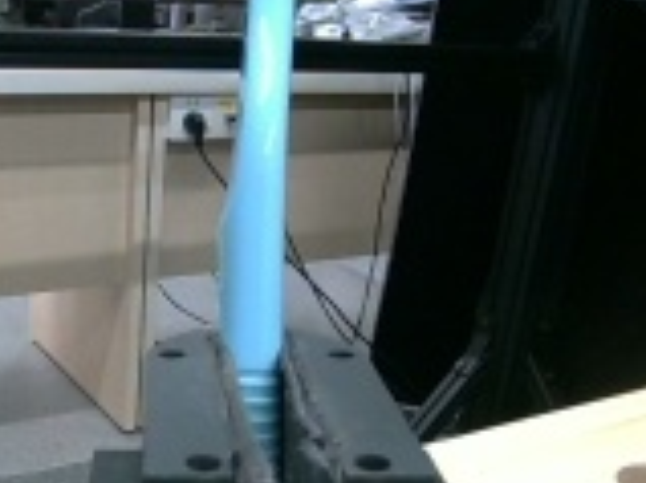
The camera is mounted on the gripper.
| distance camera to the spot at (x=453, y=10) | 1.368 metres |
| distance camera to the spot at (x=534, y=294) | 1.474 metres |
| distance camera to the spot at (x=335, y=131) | 1.706 metres |
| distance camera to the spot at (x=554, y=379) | 1.533 metres |
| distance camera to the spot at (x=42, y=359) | 2.018 metres |
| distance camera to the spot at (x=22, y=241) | 1.437 metres |
